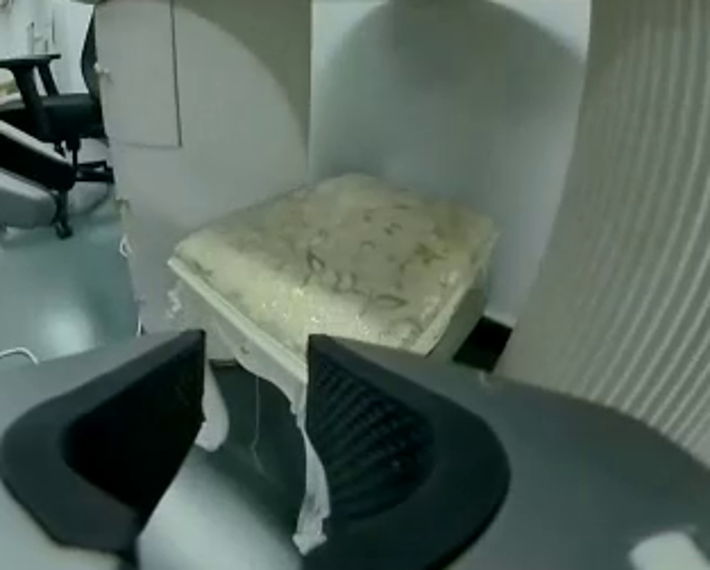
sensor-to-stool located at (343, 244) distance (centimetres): 36.3
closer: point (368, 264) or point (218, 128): point (368, 264)
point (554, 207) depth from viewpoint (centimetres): 63.2
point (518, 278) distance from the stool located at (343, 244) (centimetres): 52.1
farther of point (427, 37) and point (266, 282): point (427, 37)
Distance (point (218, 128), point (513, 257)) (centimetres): 62.5
